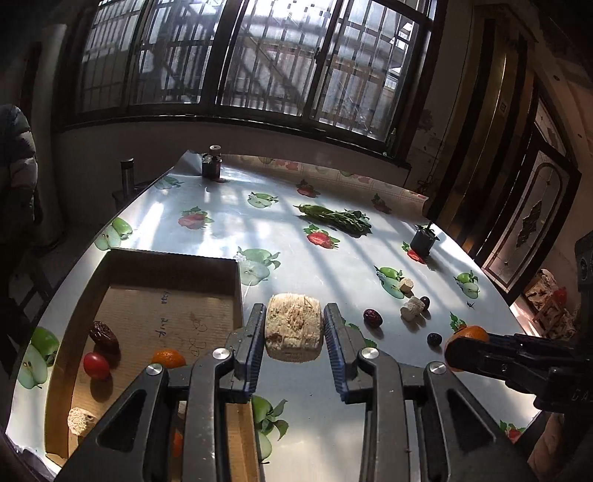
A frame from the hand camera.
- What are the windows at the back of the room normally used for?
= Letting in light and air
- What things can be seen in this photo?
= There is an open cardboard box with some food items in it, a pale chunk between two black gripper fingers, orange fruits, dark round items, a bunch of greens, a small dark bottle and a small potted plant.
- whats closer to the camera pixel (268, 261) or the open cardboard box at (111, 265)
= open cardboard box at (111, 265)
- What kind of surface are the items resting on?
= They are on a table with a shiny white cover printed with green apples and strawberries.
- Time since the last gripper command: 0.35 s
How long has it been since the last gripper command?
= It has been 0.35 s since the last gripper command.
